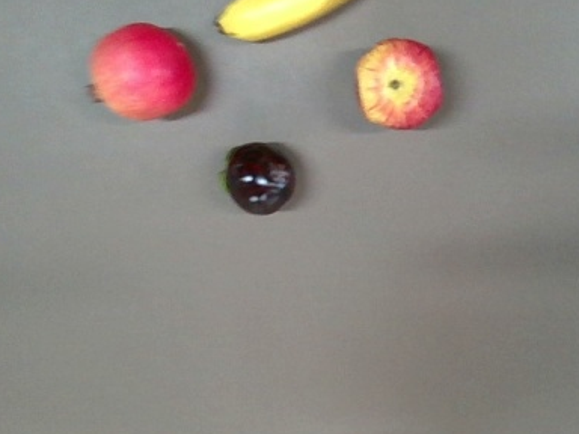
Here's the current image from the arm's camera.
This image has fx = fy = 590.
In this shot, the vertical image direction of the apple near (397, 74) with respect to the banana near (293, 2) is down.
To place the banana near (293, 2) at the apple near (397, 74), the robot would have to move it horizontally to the right in the image.
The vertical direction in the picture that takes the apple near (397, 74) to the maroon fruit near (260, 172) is down.
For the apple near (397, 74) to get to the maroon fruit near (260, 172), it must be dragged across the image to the left.
